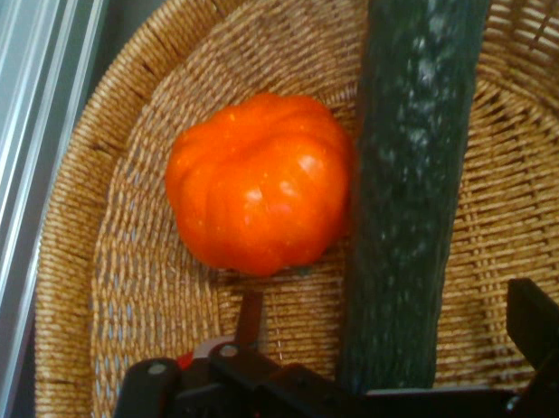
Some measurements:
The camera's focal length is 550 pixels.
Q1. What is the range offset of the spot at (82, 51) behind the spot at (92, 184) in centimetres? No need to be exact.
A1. 25cm

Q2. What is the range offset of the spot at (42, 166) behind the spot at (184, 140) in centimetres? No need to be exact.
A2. 23cm

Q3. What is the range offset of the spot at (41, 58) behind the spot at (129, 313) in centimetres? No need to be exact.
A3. 22cm

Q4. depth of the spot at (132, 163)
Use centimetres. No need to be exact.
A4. 25cm

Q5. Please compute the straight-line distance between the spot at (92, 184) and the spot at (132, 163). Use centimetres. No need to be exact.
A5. 2cm

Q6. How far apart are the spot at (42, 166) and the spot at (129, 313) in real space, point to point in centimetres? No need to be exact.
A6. 26cm

